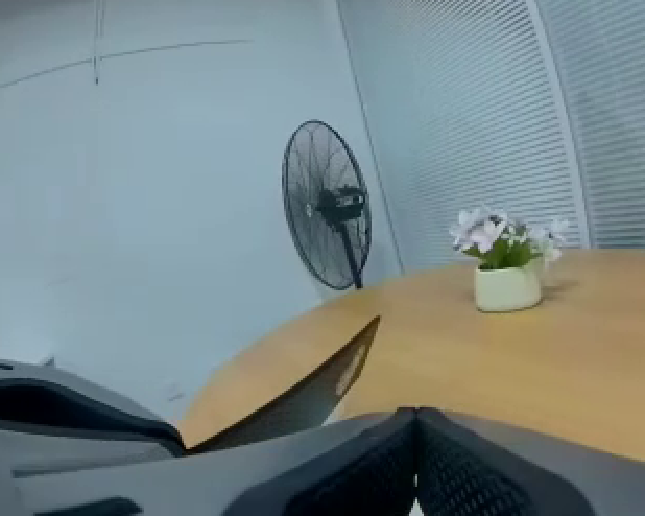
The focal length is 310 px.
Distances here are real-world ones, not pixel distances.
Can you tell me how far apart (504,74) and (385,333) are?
2.996 ft

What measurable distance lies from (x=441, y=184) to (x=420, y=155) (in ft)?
0.60

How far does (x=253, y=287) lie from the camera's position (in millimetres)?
1735

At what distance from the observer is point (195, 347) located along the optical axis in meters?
1.66

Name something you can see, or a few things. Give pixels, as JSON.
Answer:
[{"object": "raised cover", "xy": [301, 383]}]

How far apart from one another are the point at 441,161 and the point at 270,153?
95.4 centimetres

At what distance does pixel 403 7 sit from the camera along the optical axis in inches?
45.17

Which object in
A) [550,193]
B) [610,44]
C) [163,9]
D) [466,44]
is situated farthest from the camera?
[163,9]

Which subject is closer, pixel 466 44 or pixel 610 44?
pixel 610 44

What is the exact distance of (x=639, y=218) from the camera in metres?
0.55

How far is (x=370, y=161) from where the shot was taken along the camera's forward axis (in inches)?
68.27

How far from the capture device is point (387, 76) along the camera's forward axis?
1394mm

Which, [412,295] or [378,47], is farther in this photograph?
[378,47]

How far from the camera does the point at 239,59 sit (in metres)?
1.69

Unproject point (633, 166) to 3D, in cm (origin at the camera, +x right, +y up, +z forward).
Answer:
(77.1, 24.4, 53.0)

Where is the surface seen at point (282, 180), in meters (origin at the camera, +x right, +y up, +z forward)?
(-0.205, 0.382, 1.592)

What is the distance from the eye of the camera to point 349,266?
155.1 cm

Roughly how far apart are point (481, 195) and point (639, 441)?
1063 mm
